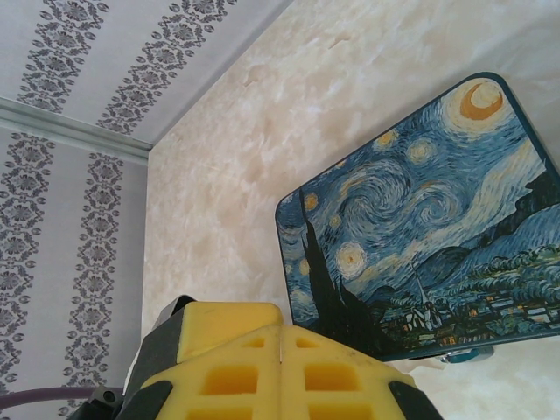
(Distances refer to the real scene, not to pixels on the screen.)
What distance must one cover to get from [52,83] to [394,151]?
25.03 inches

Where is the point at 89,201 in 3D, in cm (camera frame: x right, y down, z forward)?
(-38.4, -2.4, 69.0)

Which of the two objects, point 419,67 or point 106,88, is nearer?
point 419,67

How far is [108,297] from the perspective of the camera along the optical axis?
25.89 inches

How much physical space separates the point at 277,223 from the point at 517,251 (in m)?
0.163

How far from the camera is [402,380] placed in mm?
64

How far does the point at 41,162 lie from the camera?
2.137 ft

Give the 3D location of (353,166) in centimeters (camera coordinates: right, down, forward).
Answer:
(4.8, -3.1, 22.6)

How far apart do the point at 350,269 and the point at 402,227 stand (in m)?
0.043

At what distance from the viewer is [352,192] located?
224mm

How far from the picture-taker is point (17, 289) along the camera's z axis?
0.567 metres

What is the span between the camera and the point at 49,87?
60.4 cm

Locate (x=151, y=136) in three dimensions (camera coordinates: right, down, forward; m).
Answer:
(-0.284, -0.172, 0.760)

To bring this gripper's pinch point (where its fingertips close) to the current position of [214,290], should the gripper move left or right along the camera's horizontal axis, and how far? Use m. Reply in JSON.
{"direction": "left", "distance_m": 0.088}

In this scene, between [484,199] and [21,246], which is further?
[21,246]

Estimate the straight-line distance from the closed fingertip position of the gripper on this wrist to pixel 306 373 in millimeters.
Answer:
24

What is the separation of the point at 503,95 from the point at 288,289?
0.176m

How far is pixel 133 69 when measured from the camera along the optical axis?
1.913 feet

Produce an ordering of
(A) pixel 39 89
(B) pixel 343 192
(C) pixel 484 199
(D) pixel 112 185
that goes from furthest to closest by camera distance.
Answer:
(D) pixel 112 185
(A) pixel 39 89
(B) pixel 343 192
(C) pixel 484 199

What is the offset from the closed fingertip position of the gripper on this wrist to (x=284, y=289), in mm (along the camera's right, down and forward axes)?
(4, 44, 269)

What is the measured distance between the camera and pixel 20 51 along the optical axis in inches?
20.84

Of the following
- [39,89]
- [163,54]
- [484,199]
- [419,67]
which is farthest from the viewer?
[39,89]

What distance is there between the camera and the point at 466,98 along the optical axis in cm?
17.8

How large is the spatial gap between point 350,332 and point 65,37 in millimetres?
585

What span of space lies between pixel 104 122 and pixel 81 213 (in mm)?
193

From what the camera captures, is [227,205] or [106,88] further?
[106,88]

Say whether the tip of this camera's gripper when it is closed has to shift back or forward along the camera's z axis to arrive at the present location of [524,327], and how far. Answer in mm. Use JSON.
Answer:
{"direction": "forward", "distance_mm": 51}
